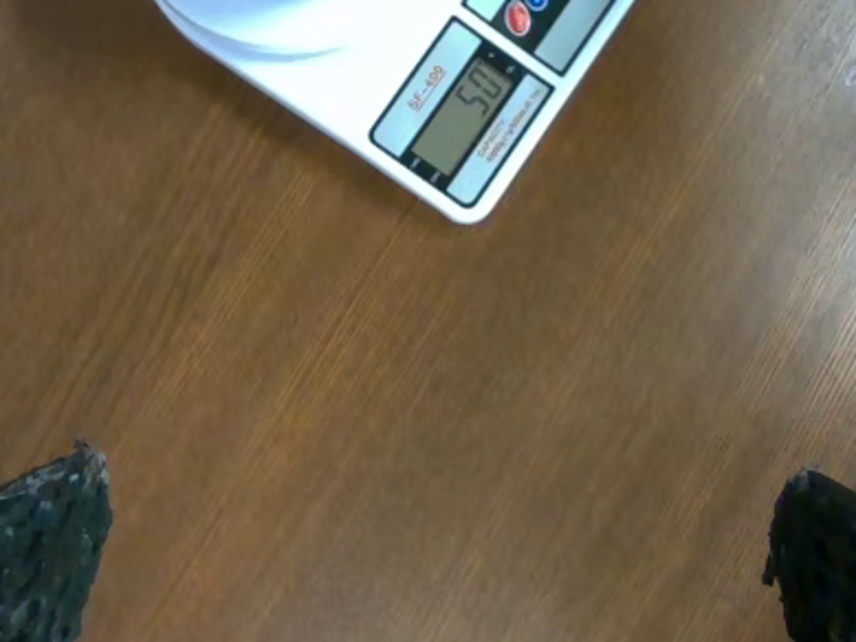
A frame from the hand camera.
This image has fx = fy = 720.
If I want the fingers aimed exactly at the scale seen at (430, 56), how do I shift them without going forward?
left by 1.0 centimetres, up by 1.1 centimetres
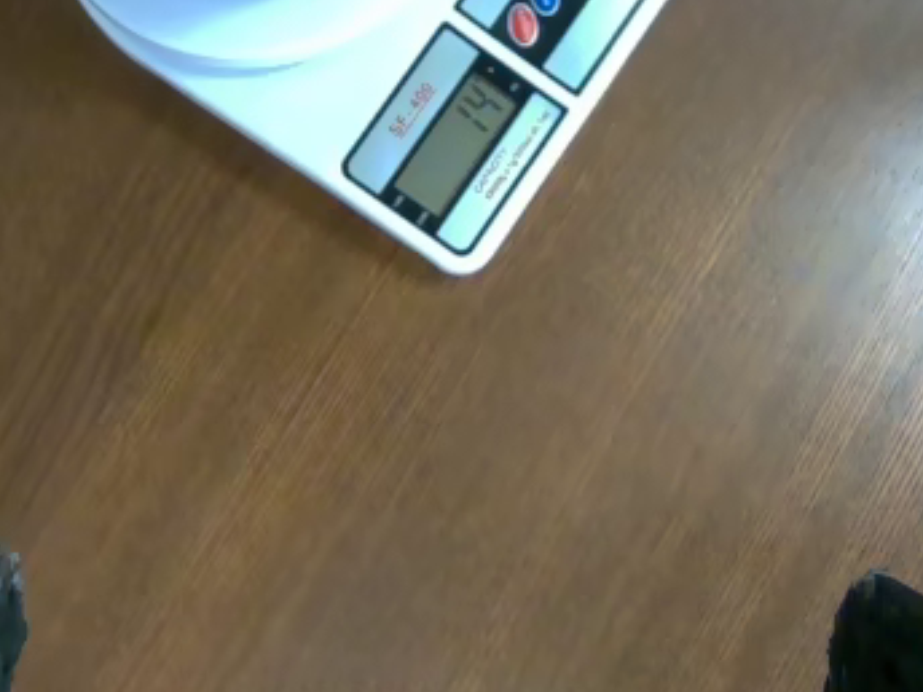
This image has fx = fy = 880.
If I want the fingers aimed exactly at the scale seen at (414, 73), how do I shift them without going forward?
left by 1.0 centimetres, up by 1.0 centimetres
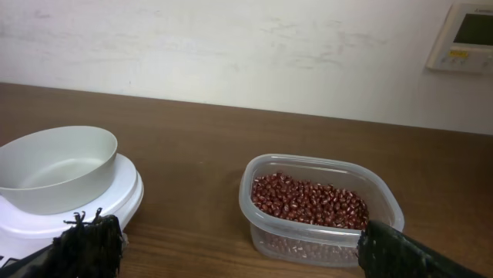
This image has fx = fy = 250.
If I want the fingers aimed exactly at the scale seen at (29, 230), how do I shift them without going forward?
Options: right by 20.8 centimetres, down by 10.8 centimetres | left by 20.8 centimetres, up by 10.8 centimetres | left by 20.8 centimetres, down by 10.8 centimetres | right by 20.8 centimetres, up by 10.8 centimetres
left by 20.8 centimetres, down by 10.8 centimetres
